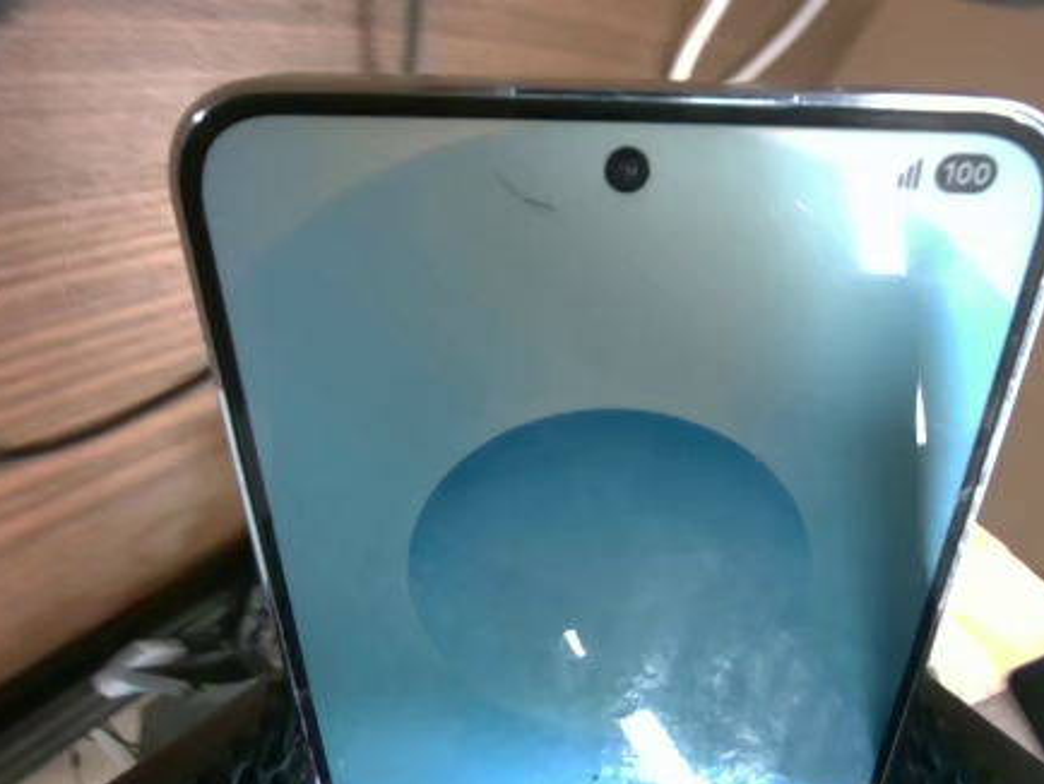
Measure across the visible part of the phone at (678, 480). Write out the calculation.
Physical size ≈ 6.8 cm
Edges: (238, 469), (979, 488)
Apparent size = √((979 − 238)² + (488 − 469)²) = 741 px
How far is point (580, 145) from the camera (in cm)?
5.9
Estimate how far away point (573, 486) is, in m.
0.07
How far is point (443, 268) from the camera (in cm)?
6.3
